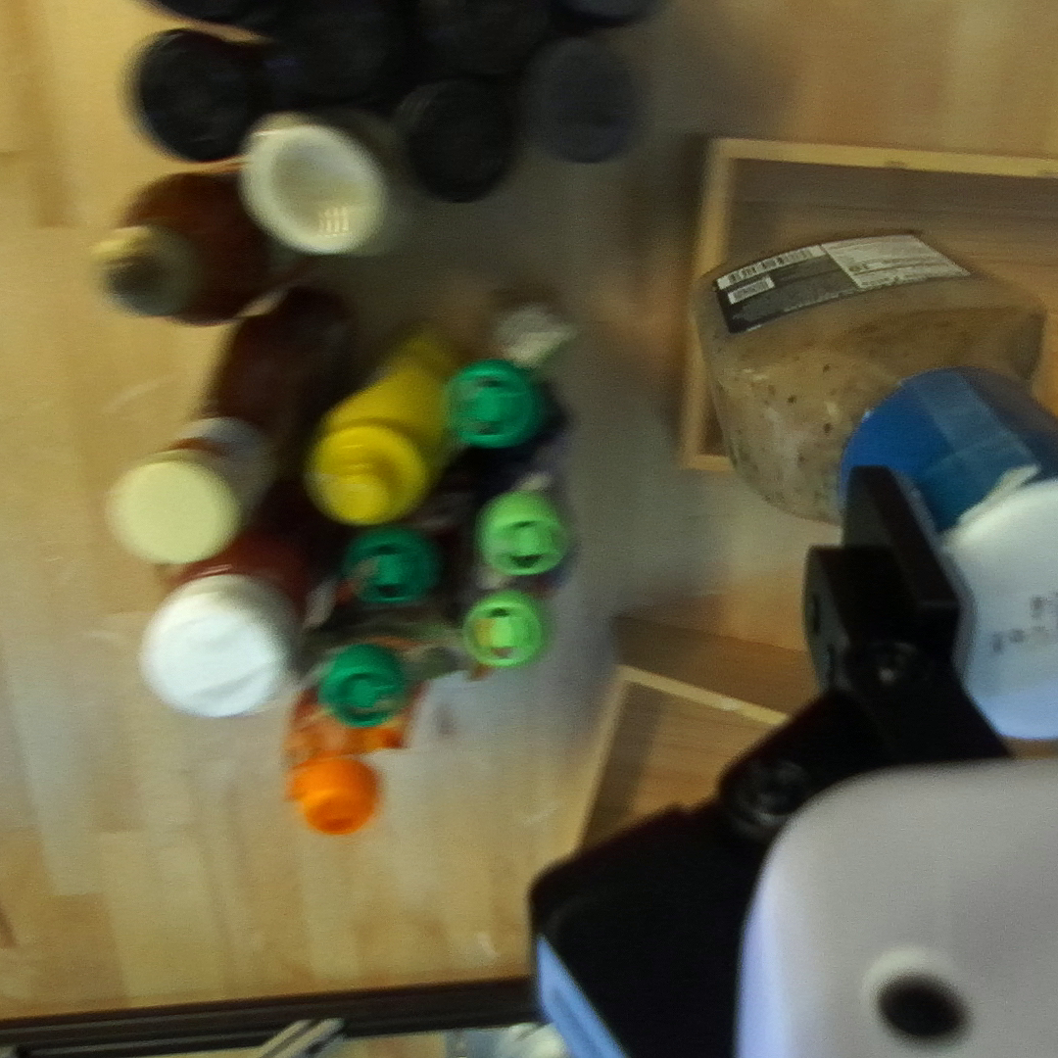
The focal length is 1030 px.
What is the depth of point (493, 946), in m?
0.657
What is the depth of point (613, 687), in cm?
53.1
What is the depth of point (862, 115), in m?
0.491
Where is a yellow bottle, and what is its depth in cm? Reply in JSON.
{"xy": [381, 446], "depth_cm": 38.4}
